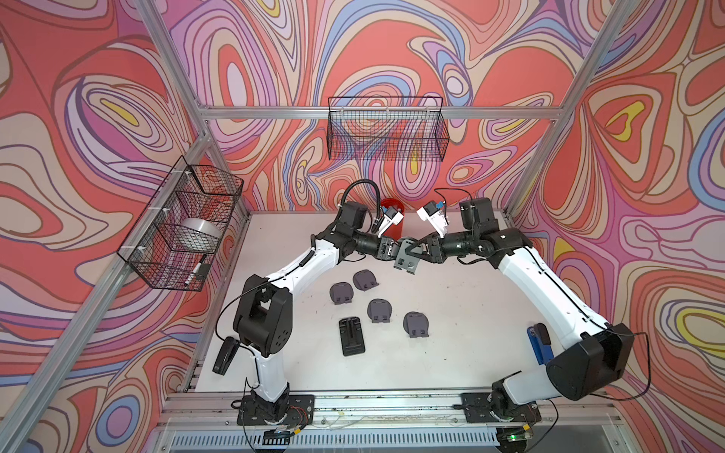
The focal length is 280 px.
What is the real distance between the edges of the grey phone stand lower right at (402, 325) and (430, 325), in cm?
8.9
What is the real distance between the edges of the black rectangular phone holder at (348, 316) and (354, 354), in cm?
11.4
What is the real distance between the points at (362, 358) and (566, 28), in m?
1.102
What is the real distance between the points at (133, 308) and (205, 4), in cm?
78.7
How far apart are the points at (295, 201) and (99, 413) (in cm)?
86.7
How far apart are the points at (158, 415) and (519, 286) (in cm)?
95.2
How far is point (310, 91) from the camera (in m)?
0.885
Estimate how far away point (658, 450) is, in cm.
64.3
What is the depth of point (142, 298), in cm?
69.9
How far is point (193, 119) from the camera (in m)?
0.898
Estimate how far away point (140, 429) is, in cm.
67.7
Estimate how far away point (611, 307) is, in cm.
74.9
